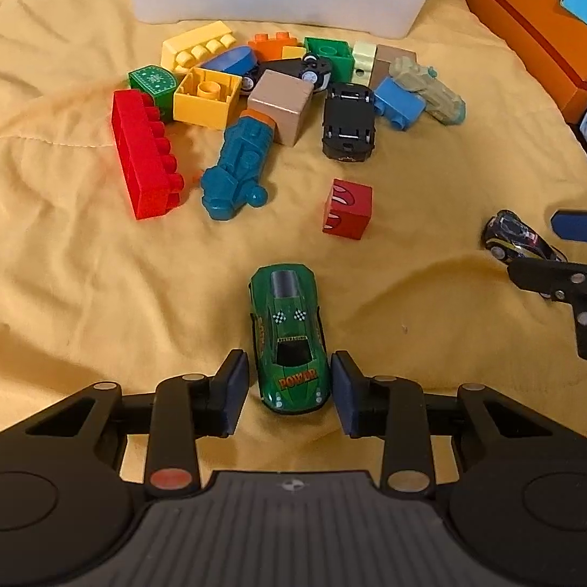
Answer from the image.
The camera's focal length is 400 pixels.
- What would you say the width of the green car @ (x=290, y=354) is? Measure in cm. Use a full sentence.
- In reality, the green car @ (x=290, y=354) is 2.7 cm wide.
- Which sits closer to the camera, the yellow cloth @ (x=12, y=281) or the brown cube @ (x=281, y=97), in this frame? Use a full sentence.
- In this photo, of the yellow cloth @ (x=12, y=281) and the brown cube @ (x=281, y=97), the one closer to the camera is the yellow cloth.
- What's the depth of the green car @ (x=290, y=354) in this frame? Measure in cm. Use a full sentence.
- The distance from the camera to the green car @ (x=290, y=354) comes out to 14.6 cm.
